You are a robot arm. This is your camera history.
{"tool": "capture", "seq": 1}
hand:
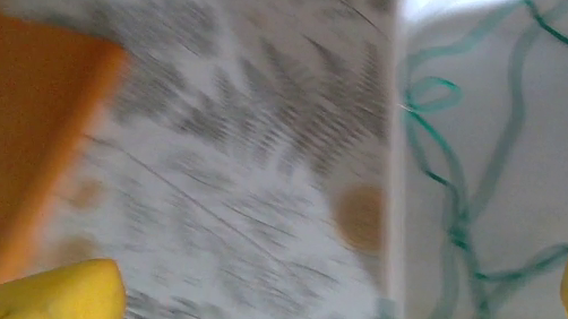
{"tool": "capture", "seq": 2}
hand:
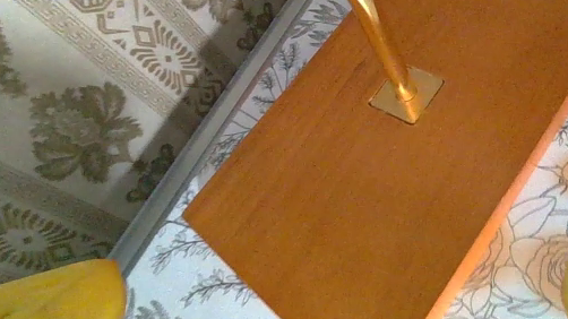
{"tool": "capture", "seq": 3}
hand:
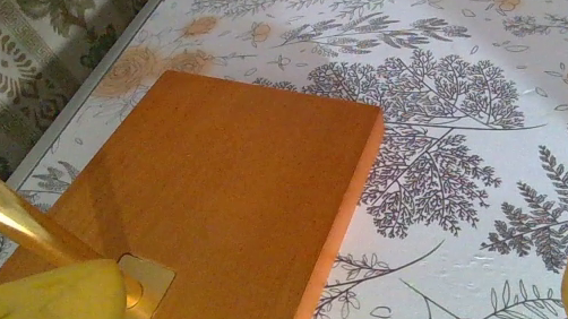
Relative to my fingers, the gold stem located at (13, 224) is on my left.
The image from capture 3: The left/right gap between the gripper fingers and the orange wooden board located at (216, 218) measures 2 inches to the left.
